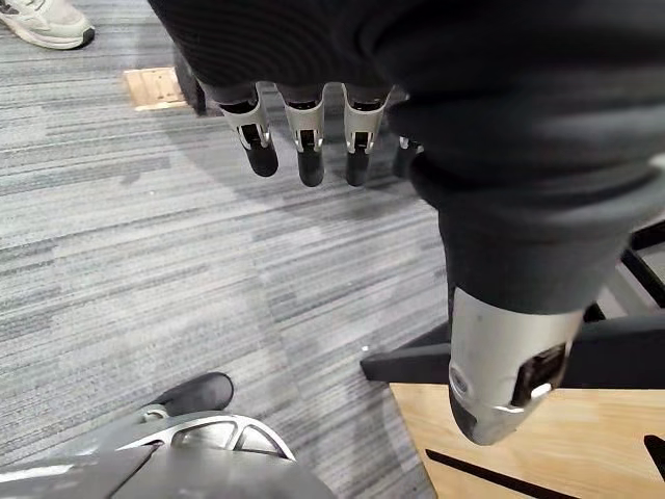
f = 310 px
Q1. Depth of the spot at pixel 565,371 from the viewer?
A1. 246mm.

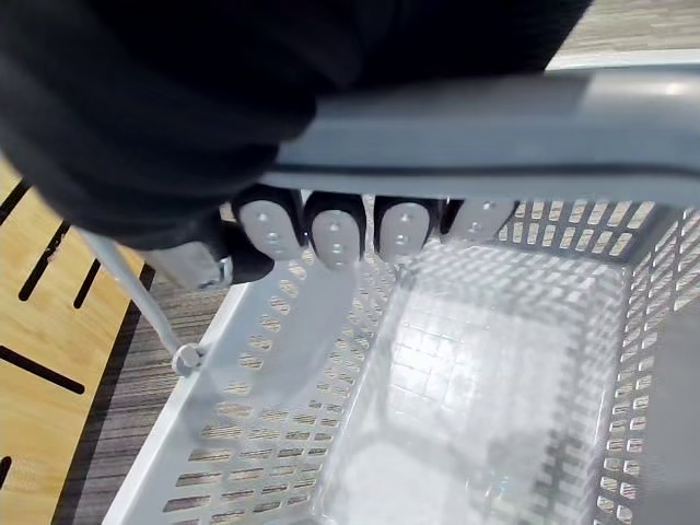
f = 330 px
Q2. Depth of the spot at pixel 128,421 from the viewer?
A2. 656mm.

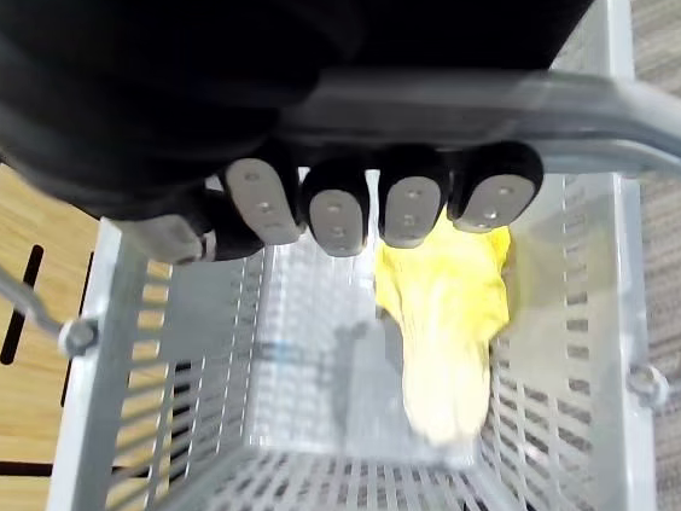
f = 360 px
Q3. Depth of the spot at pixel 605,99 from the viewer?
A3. 63mm.

